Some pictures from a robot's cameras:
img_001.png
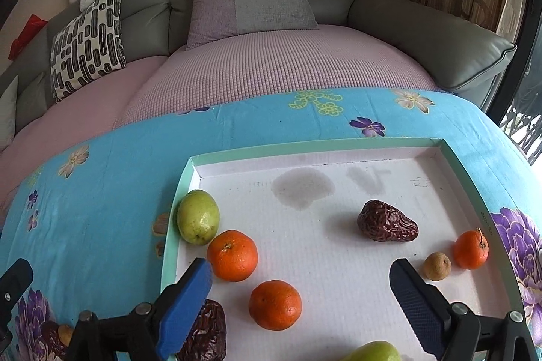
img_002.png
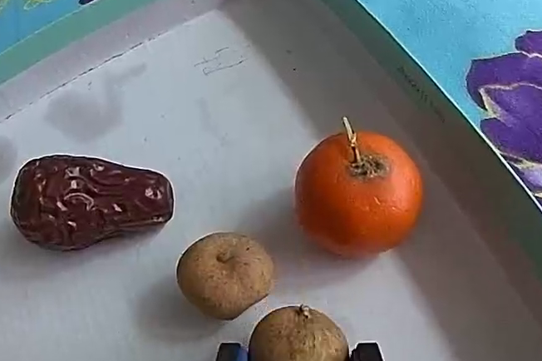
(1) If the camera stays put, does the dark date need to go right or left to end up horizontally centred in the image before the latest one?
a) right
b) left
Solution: b)
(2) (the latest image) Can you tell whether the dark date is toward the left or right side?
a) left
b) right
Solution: a)
